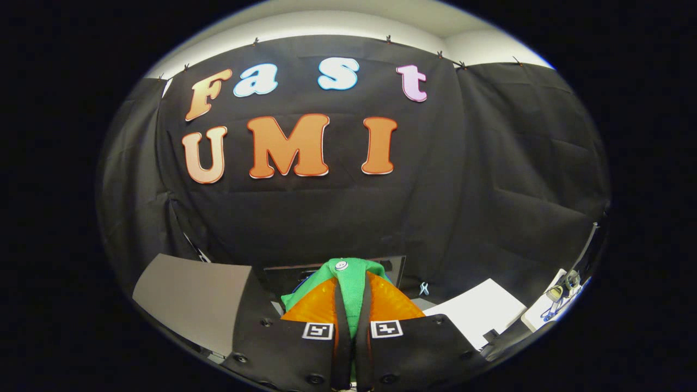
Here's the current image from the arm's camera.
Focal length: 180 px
Depth of point (227, 114) from the viewer, in inches? Answer: 25.5 inches
I'm wondering how far point (476, 299) is from point (305, 217). (in inches) Answer: 37.8 inches
Any idea how far point (256, 249) is from point (268, 136), in inches? Answer: 28.9 inches
